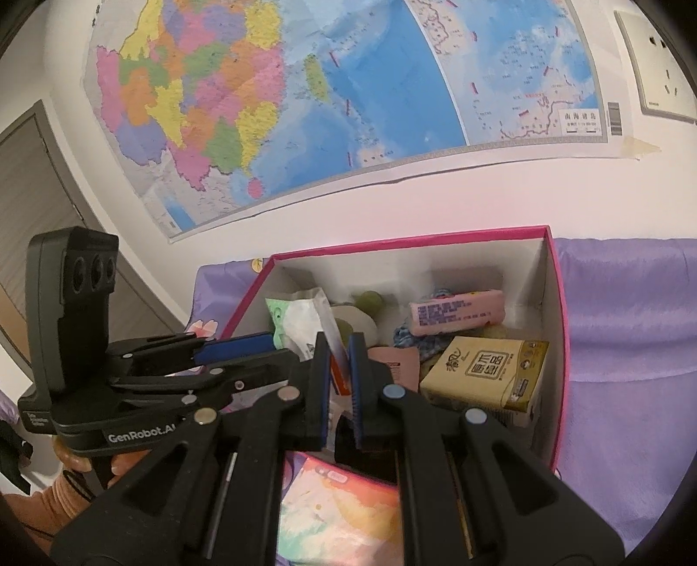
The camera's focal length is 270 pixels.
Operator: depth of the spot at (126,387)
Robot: 0.092 m
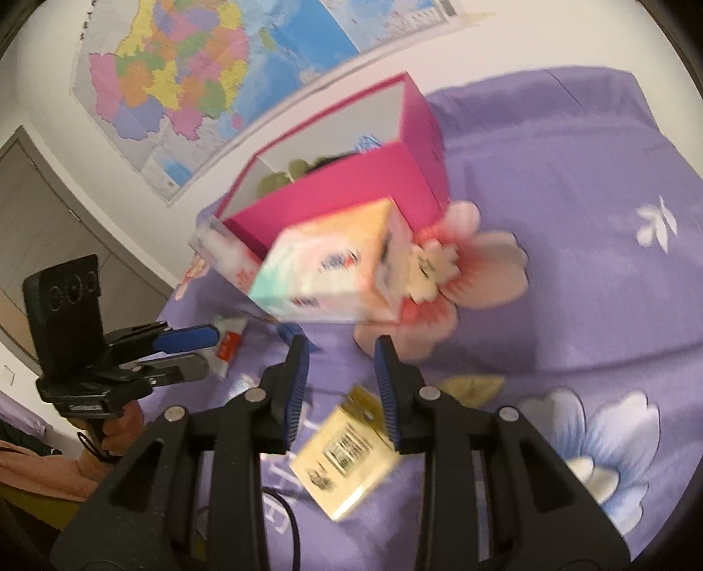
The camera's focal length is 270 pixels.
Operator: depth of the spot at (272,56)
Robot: 0.310 m
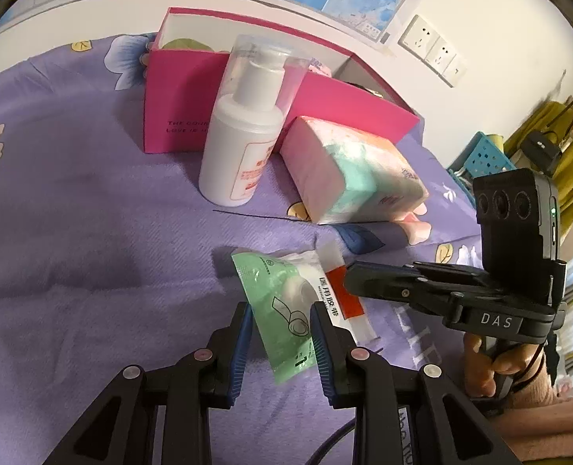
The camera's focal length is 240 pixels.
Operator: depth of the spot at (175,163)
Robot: 0.178 m
